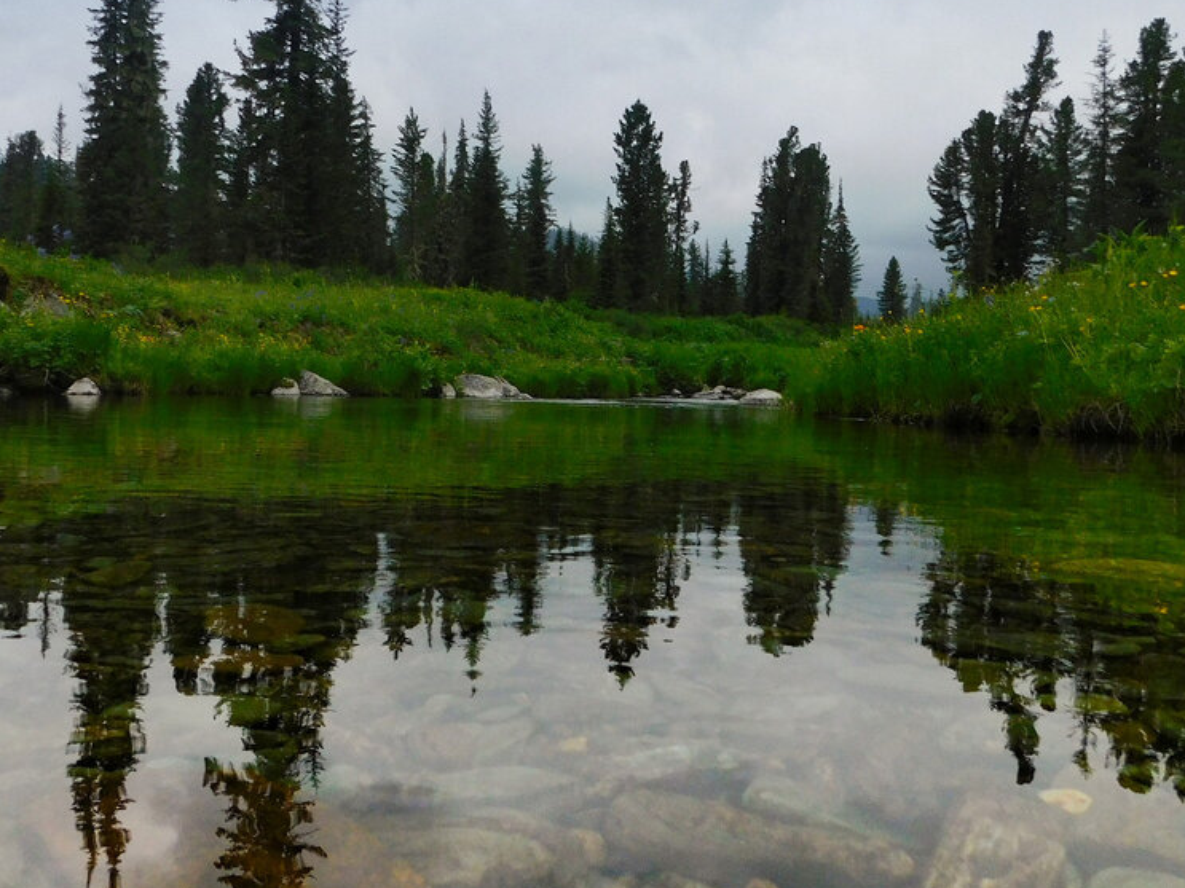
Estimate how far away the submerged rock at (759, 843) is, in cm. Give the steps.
Endpoints: (606, 816), (915, 874)
Actual size ≈ 39.6 cm
Apparent size = √((915 − 606)² + (874 − 816)²) = 314 px
Focal length ≈ 900 px
Distance from the camera = focal length × actual size / apparent size = 900 × 39.6 / 314 = 113.5 cm
